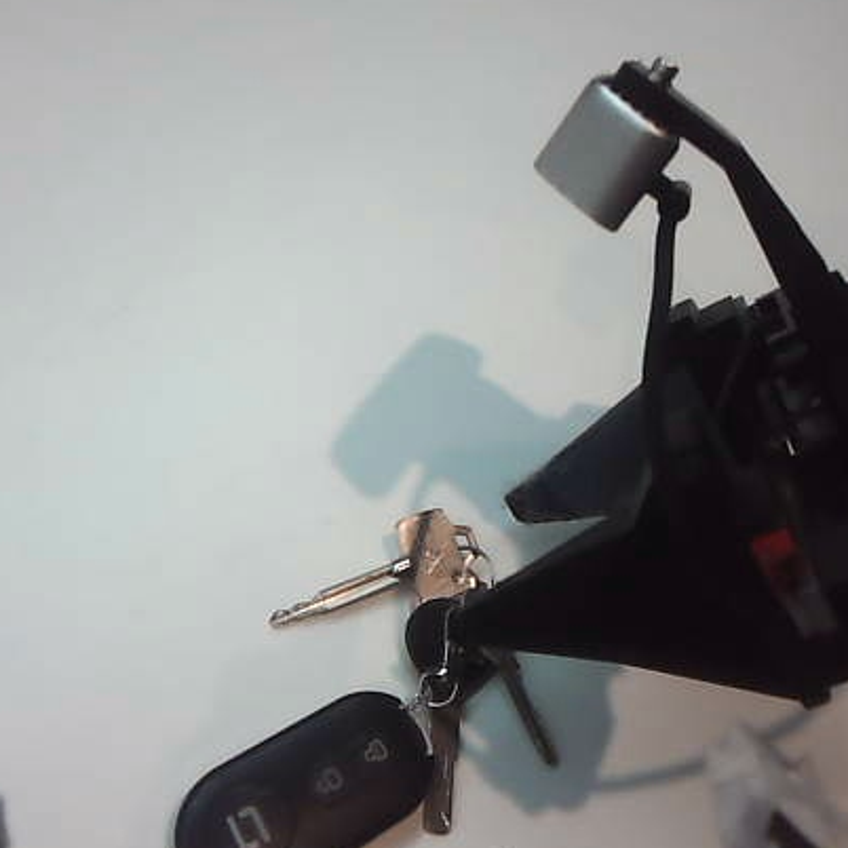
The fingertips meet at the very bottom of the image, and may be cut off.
I need to move sideways to line up with the fob at (311, 800), and the move is 1.0 inches left.
Ignoring sideways offset, the fob at (311, 800) is ahead of the fingertips along the approach axis by 4.0 inches.
